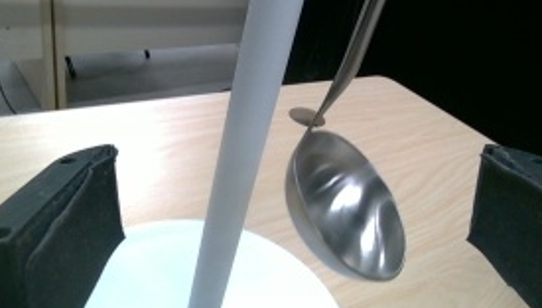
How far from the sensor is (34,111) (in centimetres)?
146.5

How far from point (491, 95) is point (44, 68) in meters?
1.376

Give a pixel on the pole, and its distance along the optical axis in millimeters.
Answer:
(251, 117), 162 millimeters

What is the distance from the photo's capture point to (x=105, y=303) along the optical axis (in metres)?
0.271

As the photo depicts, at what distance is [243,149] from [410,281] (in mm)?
255

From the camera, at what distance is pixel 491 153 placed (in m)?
0.093

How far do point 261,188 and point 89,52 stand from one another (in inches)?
49.32

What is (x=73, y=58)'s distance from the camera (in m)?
1.851

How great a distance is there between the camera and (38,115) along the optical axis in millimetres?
435

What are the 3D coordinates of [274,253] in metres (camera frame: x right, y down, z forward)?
(0.003, 0.078, 0.339)

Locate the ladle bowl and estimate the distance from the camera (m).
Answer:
[343, 202], 0.175 m

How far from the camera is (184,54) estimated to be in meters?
2.156

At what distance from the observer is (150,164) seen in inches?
16.17

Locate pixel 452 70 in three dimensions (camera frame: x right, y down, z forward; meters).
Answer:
(0.545, -0.253, 1.298)

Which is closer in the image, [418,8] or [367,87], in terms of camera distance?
[367,87]

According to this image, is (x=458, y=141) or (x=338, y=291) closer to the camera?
(x=338, y=291)

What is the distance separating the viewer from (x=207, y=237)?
208 millimetres

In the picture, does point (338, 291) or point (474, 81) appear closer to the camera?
point (338, 291)

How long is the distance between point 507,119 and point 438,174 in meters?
0.847
